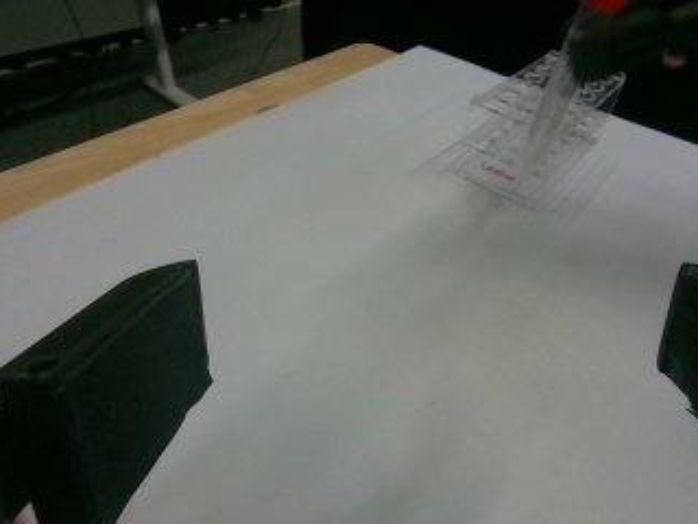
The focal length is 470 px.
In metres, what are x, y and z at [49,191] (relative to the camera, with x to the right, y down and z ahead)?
(-0.249, -0.059, 0.412)

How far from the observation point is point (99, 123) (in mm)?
1635

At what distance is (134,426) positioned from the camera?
0.07m

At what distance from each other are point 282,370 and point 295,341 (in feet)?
0.07

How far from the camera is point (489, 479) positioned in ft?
0.75

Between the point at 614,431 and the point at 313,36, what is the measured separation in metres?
1.51

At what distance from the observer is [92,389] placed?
64 millimetres

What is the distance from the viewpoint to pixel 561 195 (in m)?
0.41

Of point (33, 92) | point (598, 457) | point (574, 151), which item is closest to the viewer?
point (598, 457)

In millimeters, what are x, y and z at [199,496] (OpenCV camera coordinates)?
(-68, 108, 222)

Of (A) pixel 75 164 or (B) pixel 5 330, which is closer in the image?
(B) pixel 5 330

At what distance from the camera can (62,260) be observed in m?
0.33

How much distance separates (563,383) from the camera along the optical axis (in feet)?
0.88

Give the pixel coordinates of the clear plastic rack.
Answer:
(504,158)

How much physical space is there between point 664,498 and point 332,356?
0.611ft

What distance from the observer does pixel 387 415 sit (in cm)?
25.2

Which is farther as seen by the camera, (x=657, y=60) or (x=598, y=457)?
(x=598, y=457)

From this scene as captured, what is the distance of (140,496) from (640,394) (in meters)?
0.27
